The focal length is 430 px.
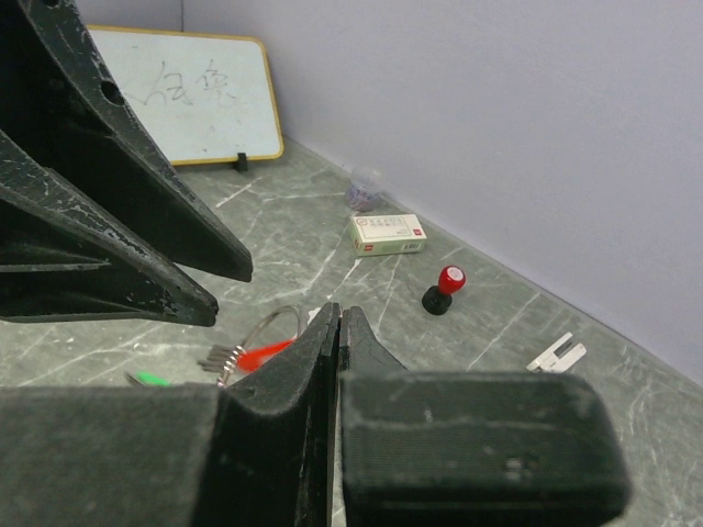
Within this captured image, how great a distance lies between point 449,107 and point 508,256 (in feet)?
0.90

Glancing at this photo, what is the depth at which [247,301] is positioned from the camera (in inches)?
22.16

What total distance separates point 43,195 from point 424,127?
2.068 feet

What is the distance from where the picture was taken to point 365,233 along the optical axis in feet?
2.15

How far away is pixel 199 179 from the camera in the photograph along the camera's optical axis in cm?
68.1

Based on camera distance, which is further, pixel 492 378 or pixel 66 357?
pixel 66 357

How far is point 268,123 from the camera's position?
2.384 feet

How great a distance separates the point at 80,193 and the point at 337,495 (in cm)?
12.2

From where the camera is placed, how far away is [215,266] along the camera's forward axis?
175 mm

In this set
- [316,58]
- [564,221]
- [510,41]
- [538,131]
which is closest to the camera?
[510,41]

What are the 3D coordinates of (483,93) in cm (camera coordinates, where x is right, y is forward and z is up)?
(17.8, 61.7, 23.9)

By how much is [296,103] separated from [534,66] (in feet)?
1.35

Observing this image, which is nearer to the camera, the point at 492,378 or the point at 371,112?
the point at 492,378

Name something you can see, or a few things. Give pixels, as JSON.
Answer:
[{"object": "green key", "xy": [154, 379]}, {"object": "keyring", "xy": [275, 322]}]

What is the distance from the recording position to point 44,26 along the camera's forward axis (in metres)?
0.14

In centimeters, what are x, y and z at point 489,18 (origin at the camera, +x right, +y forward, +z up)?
(16.9, 55.8, 31.6)

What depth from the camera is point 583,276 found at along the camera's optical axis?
704 millimetres

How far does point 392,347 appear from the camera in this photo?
0.58m
